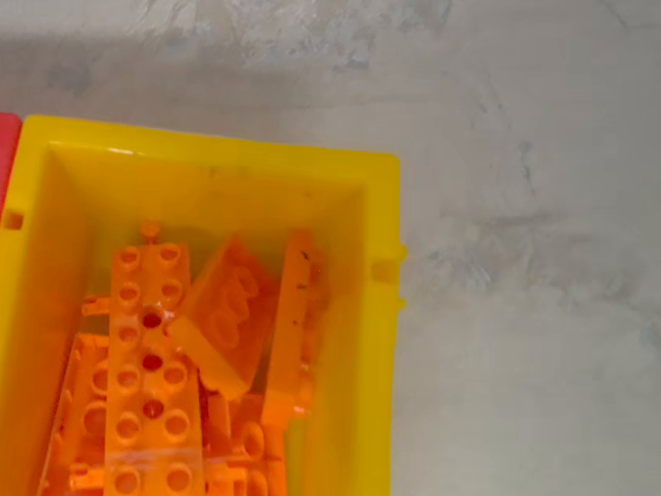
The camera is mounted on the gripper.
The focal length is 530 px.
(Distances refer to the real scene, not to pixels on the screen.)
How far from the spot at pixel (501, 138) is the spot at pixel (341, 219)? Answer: 0.117 m.
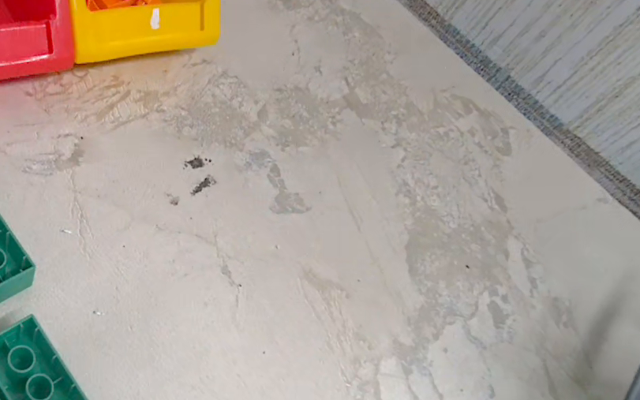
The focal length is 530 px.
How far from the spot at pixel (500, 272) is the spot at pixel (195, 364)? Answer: 0.270 m.
